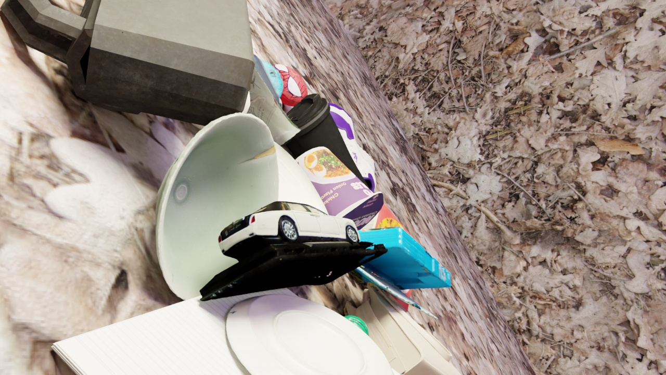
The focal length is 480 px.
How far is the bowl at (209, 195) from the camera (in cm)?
43.3
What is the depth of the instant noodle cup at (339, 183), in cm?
72.5
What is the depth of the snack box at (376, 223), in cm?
83.9
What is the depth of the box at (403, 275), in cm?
68.7
